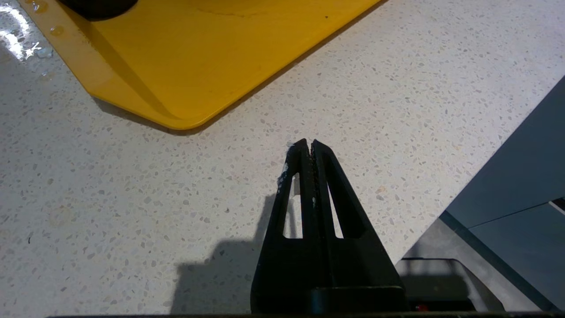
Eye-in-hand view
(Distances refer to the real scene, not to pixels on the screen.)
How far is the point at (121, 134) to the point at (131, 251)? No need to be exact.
4 inches.
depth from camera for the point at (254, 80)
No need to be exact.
9 inches.
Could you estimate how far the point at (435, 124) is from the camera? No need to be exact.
9 inches.
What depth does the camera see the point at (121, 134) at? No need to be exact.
9 inches.
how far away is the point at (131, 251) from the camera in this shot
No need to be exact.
8 inches.
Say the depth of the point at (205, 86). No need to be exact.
10 inches.
